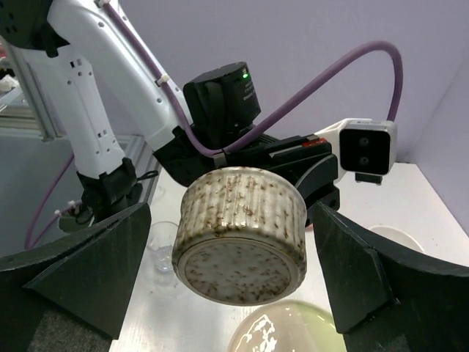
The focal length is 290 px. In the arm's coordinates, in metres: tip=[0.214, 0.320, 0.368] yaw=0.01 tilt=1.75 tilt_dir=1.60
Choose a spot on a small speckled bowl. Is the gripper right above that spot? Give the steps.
Small speckled bowl: at (239, 254)
Where the gripper would land: (229, 210)
Offset right in the picture ~ 0.006 m
Offset up in the picture ~ -0.026 m
Picture right, in the arm's axes = (cos(yaw), sin(yaw)) = (cos(0.01), sin(0.01)) = (1.000, 0.010)
Picture up, in the arm's axes = (-sin(yaw), cos(yaw)) = (-0.010, 1.000)
Move = offset right * picture right + offset up * picture up = 0.006 * (1.000, 0.010) + (-0.026) * (-0.010, 1.000) = (0.006, -0.026) m
Target = tip + move = (0.214, 0.320) + (0.006, -0.026) = (0.220, 0.294) m
Distance to move = sqrt(0.006**2 + (-0.026)**2) = 0.027 m
Lined up (within 0.02 m)? 0.027 >= 0.02, so no
